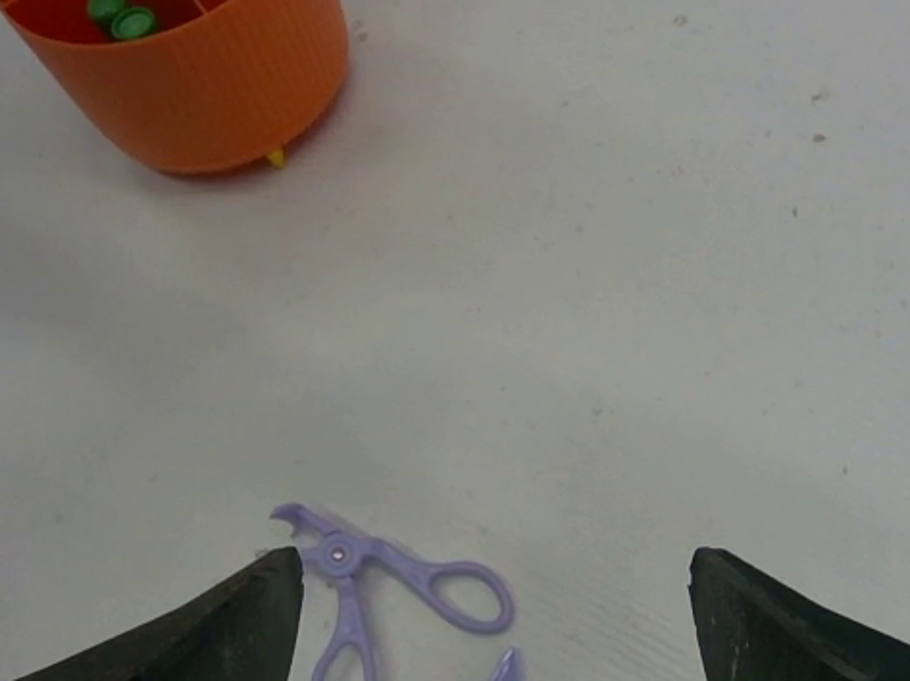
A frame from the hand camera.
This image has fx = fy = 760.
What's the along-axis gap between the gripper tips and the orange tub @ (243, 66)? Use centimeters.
27.7 centimeters
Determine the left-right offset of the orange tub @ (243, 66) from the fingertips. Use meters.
0.113 meters to the left
